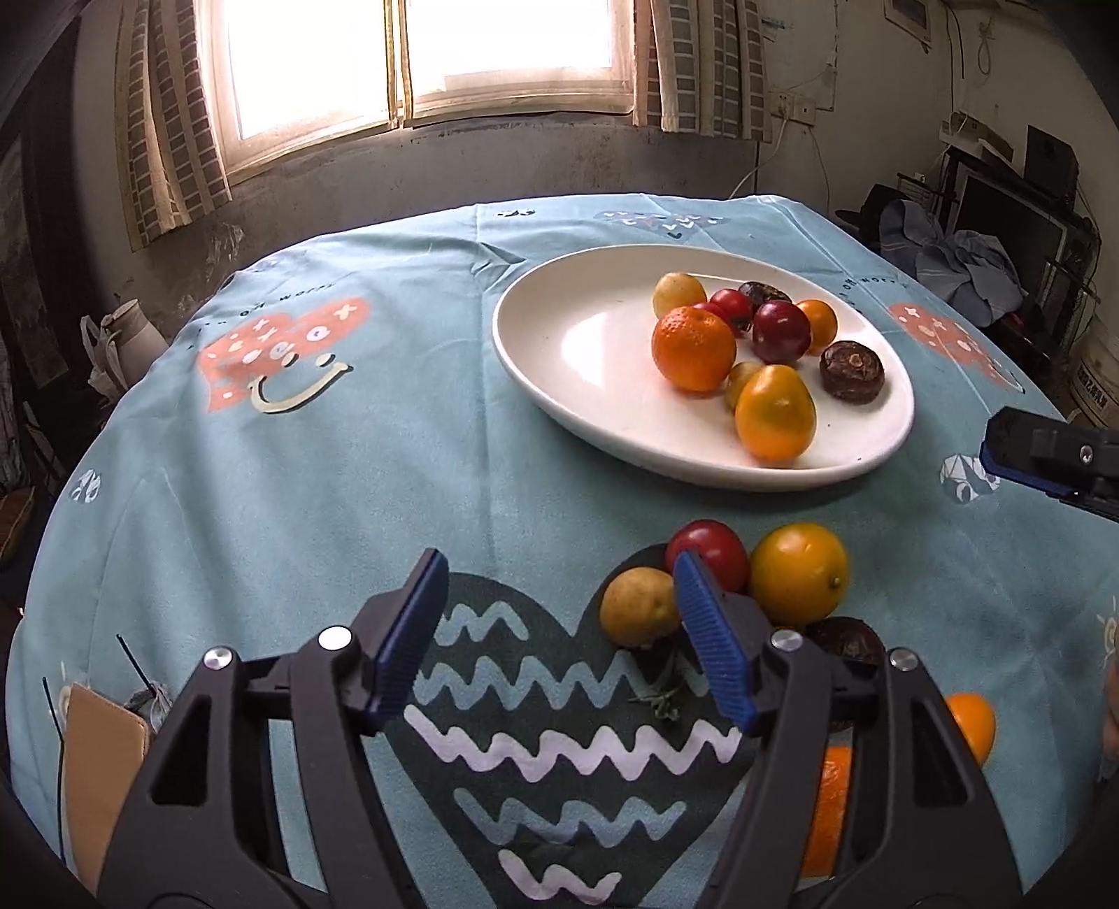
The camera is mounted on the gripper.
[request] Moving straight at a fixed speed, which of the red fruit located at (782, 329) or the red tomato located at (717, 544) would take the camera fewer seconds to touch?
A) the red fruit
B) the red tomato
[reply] B
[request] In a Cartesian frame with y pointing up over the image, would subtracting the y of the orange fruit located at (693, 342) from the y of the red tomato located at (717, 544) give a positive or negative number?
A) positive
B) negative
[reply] B
